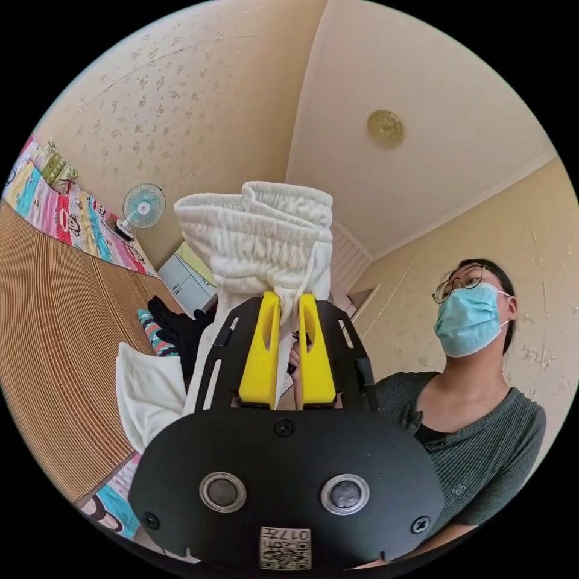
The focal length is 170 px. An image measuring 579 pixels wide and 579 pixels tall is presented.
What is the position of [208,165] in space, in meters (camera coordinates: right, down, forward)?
(-0.947, -1.492, 1.484)

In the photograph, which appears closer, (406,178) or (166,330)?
(166,330)

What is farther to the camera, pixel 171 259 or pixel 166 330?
pixel 171 259

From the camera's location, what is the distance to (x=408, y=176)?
1432mm

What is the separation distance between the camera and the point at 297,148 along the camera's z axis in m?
2.116

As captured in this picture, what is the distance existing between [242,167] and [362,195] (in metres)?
1.783

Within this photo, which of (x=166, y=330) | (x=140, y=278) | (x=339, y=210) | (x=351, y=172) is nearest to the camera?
(x=166, y=330)

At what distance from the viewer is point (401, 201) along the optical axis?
5.855 feet

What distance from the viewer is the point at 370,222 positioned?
8.260 ft

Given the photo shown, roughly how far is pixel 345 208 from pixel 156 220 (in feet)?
9.041

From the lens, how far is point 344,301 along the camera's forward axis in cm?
305.5

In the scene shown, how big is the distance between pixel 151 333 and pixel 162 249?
184.0 cm

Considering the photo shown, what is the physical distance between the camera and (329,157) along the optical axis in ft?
6.442

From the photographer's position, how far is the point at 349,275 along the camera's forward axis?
3102 mm

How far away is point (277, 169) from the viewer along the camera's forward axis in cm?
242.5

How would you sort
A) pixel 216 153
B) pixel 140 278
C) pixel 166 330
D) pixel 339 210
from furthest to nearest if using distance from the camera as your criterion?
pixel 339 210
pixel 216 153
pixel 140 278
pixel 166 330

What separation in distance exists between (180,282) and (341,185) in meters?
2.788

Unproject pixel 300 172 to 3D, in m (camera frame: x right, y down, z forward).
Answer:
(0.157, -2.187, 2.568)

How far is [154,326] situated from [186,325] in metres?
0.160

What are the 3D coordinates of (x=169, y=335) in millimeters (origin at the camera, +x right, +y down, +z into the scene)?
(-522, 170, 609)

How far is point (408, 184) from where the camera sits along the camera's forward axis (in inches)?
59.68

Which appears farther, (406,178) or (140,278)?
(406,178)

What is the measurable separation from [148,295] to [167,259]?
1.574 m
